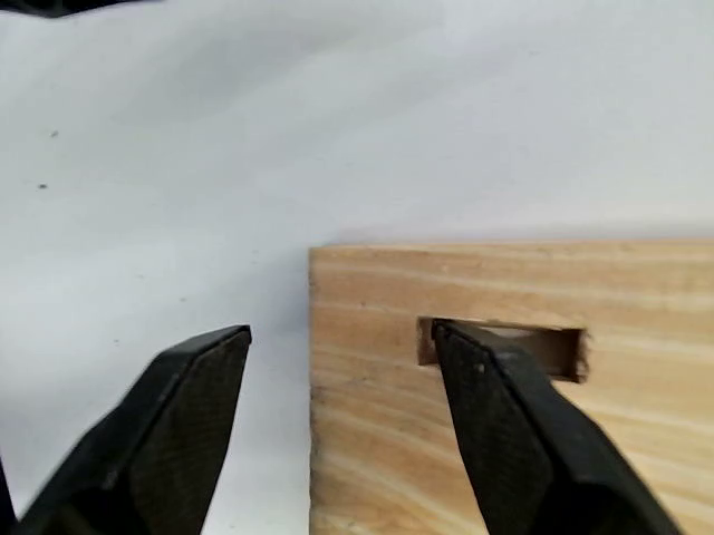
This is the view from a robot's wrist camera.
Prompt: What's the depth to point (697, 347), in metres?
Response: 0.082 m

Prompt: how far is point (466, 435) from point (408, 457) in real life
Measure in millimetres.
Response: 35 mm

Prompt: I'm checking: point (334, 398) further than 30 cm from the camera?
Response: no

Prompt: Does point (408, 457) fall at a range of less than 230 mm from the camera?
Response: yes

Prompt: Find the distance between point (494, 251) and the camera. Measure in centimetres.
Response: 9.7 cm

